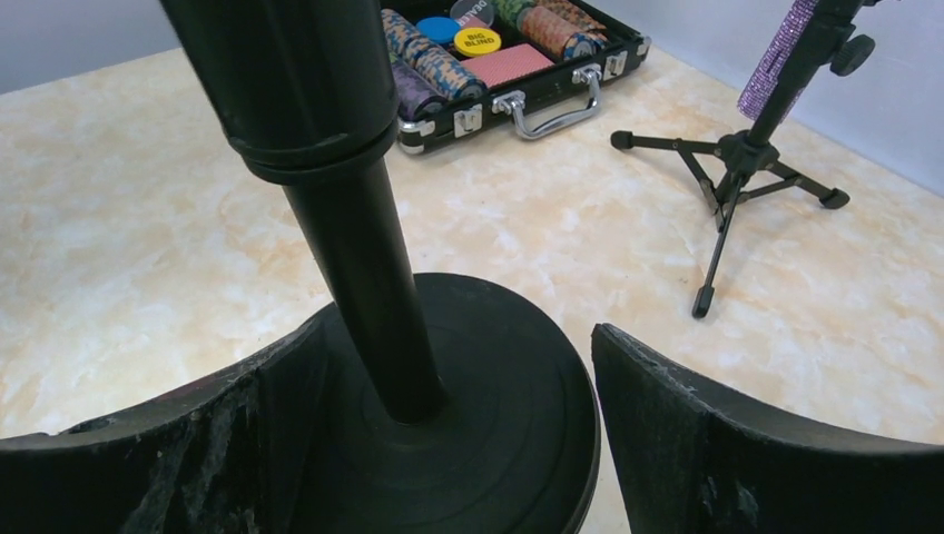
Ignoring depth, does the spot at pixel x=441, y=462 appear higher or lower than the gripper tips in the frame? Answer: lower
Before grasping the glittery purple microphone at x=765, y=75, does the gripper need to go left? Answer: no
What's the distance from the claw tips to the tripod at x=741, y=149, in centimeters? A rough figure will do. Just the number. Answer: 29
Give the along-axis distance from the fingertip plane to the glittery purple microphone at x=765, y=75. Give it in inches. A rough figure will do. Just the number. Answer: 10
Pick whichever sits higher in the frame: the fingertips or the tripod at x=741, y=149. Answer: the tripod at x=741, y=149
